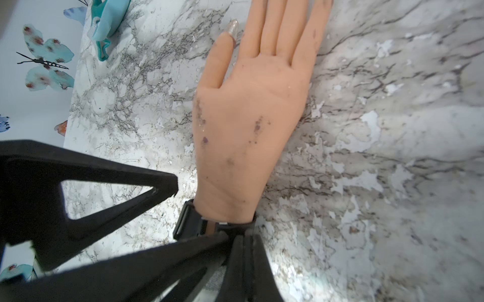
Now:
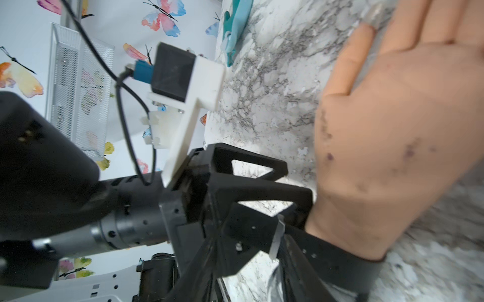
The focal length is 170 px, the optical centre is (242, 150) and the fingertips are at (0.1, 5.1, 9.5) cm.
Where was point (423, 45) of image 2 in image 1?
[261, 55]
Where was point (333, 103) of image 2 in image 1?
[205, 93]
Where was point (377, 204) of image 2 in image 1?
[241, 172]
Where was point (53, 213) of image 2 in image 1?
out of view
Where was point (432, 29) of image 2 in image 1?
[264, 44]
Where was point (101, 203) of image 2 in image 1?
out of view
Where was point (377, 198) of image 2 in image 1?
[241, 167]
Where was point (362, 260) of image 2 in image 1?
[239, 225]
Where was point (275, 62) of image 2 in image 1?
[158, 61]
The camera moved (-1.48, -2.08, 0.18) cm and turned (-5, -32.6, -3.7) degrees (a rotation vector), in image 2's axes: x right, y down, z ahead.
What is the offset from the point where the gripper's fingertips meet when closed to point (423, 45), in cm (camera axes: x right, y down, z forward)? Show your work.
In image 1: (261, 55)
Lens distortion: small, but non-square pixels can throw off triangulation
Depth ≈ 8.9 cm
Right of the camera ≈ 9.5 cm
Down from the camera ≈ -5.2 cm
Offset = (right, down, depth) - fingertips = (9.5, -5.2, 8.9) - (0.1, 5.1, 9.5) = (9.4, -10.3, -0.6) cm
Would closing now pinch that exact spot? no
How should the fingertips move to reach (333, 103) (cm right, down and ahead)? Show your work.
In image 1: (205, 93)
Lens distortion: small
With the camera's turn undone = (205, 93) rotated by (5, 32.6, 3.7) degrees = (310, 73)
Shift in y = 73 - 103 = -30 px
Pixels from centre = 73 - 150 = -77 px
Depth = (focal length · move down - pixels from centre · move ahead) / shift = (170 · (-2.08) - (-77) · 0.18) / (-30) = (-353.6 - (-13.86)) / (-30) = -339.74 / (-30) = 11.3 cm
Right of the camera ≈ 6.0 cm
Down from the camera ≈ -2.9 cm
Offset = (right, down, depth) - fingertips = (6.0, -2.9, 11.3) - (0.1, 5.1, 9.5) = (5.9, -8.0, 1.8) cm
Would closing now pinch that exact spot? no
